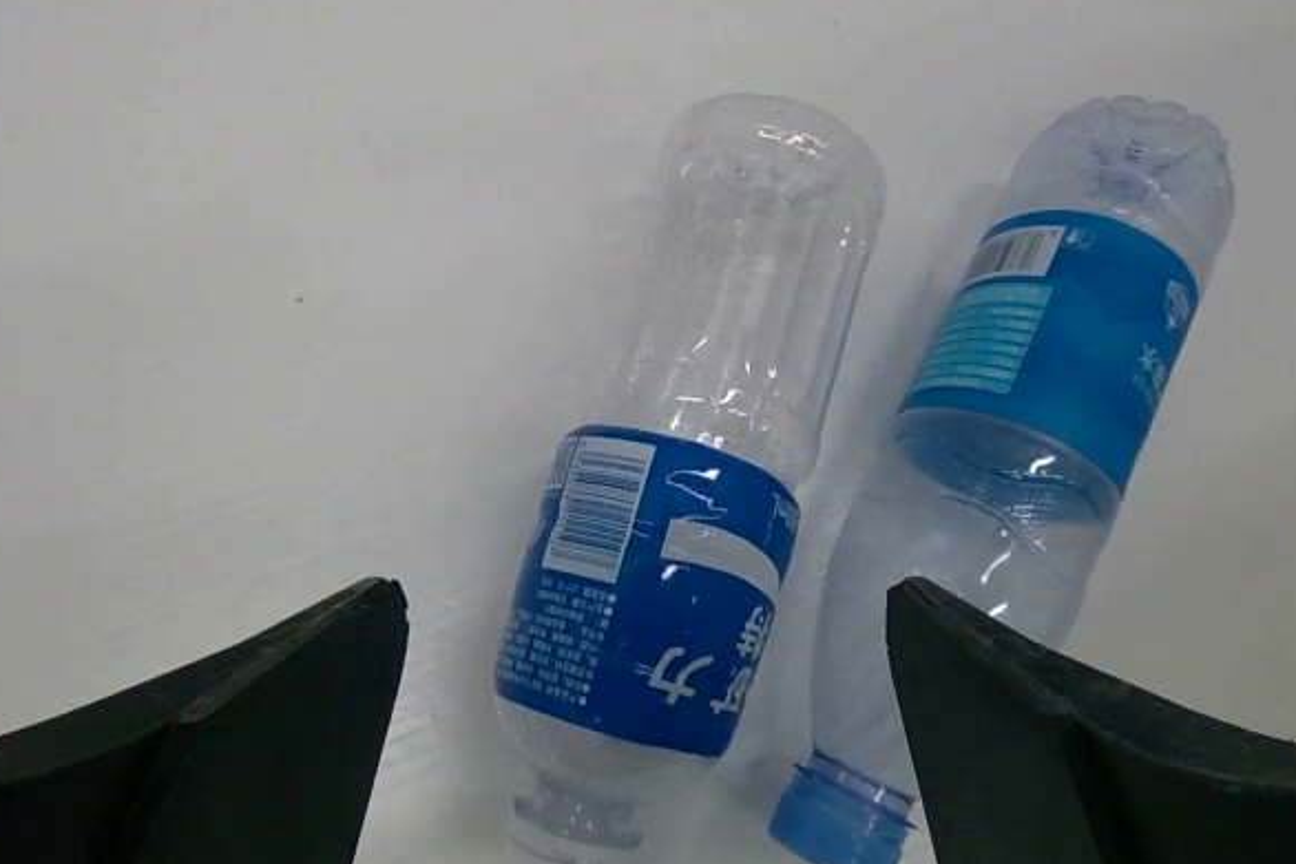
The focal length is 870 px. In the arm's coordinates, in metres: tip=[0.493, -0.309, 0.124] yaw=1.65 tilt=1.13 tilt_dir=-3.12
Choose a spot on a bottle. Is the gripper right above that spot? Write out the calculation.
Bottle: pixel (991, 496)
Going straight down, the gripper lands at: (632, 612)
Gap right in the image ≈ 0.088 m
Gap up in the image ≈ 0.029 m
Image right, in the arm's axes = (cos(yaw), sin(yaw)) = (cos(1.65), sin(1.65)) = (-0.079, 0.997)
Image up, in the arm's axes = (-sin(yaw), cos(yaw)) = (-0.997, -0.079)
Move = gap right * image right + gap up * image up = 0.088 * (-0.079, 0.997) + 0.029 * (-0.997, -0.079) = (-0.036, 0.085) m
Target = tip + move = (0.493, -0.309) + (-0.036, 0.085) = (0.457, -0.224) m
Length of the move = sqrt((-0.036)^2 + 0.085^2) = 0.092 m
Lined up (within 0.02 m)? 0.092 >= 0.02, so no
